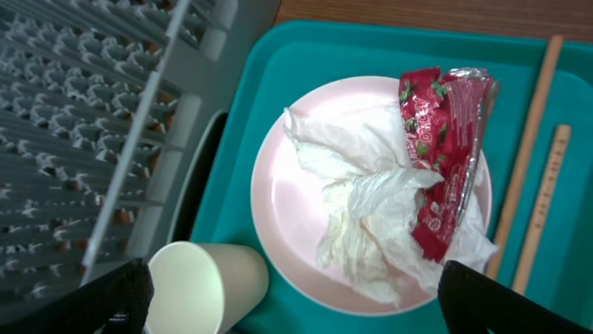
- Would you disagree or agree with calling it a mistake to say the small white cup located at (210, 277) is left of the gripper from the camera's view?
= disagree
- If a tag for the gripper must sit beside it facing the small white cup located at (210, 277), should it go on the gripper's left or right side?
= left
